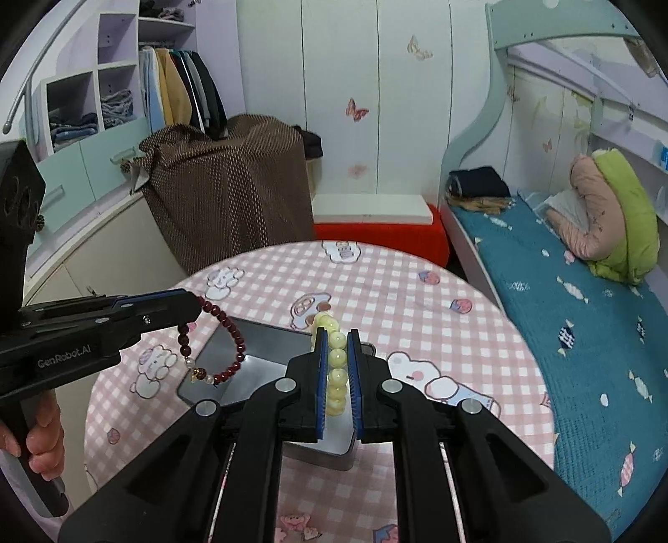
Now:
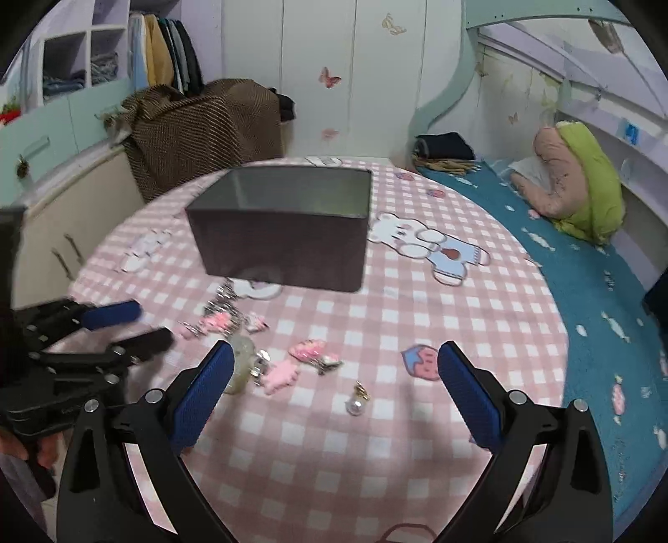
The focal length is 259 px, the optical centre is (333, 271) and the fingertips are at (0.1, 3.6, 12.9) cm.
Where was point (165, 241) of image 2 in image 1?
[172, 364]
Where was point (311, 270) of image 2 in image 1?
[306, 451]
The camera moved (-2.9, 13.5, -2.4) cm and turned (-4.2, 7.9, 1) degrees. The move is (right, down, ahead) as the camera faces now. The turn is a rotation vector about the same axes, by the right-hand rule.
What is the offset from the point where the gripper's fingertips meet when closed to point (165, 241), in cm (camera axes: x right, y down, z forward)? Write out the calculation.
In image 1: (172, 364)
Lens distortion: too large to triangulate
Depth: about 25.6 cm
Right of the camera: about -19.8 cm
Down from the camera: about -3.6 cm
Offset = (right, down, depth) - fingertips = (-19.8, -3.6, 25.6) - (0.1, 3.6, 12.9) = (-19.9, -7.2, 12.7) cm
Between the fingers? no
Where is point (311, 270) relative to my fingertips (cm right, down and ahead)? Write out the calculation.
In image 1: (306, 451)
Lens distortion: too large to triangulate
Depth: about 19.3 cm
Right of the camera = (x - centre x) * depth / focal length = (311 - 333) * 19.3 / 259 = -1.6 cm
Down from the camera = (y - centre y) * depth / focal length = (270 - 271) * 19.3 / 259 = -0.1 cm
Offset = (right, down, depth) - fingertips = (-1.6, -0.1, 19.3) - (0.1, 3.6, 12.9) = (-1.7, -3.7, 6.4) cm
Between the fingers? no
